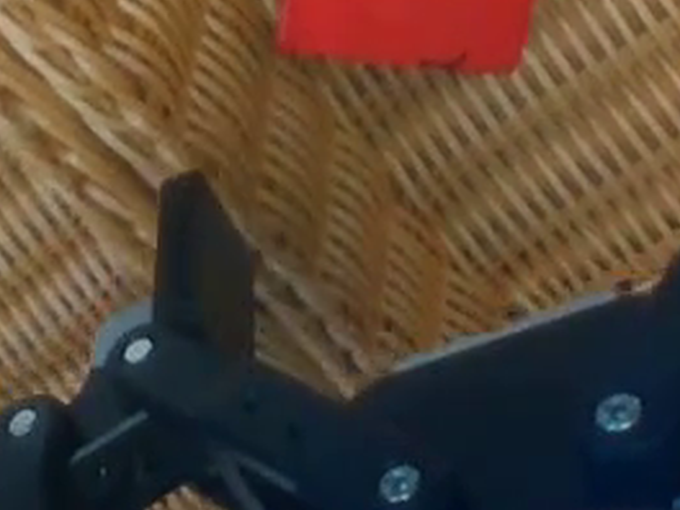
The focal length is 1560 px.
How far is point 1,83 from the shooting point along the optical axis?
13.02 inches

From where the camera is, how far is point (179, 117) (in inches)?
13.61

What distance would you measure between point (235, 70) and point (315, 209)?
0.038 metres

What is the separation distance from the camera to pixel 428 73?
39.0cm

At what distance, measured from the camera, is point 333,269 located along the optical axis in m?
0.374

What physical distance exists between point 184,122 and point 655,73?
0.399 feet

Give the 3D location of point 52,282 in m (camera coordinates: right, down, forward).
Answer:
(-0.078, 0.007, 0.421)

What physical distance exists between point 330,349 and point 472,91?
76 mm

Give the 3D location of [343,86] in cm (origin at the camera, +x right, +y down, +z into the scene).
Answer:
(0.1, -4.2, 39.1)

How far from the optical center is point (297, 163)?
0.376m

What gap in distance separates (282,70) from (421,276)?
6.6 cm

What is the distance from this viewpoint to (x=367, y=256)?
387mm

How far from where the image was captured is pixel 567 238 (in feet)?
1.364

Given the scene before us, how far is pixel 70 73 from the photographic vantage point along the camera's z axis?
0.331 m

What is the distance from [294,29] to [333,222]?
69 millimetres

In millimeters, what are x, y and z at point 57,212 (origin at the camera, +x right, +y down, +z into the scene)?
(-74, -11, 410)

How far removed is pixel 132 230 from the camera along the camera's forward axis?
0.352 meters
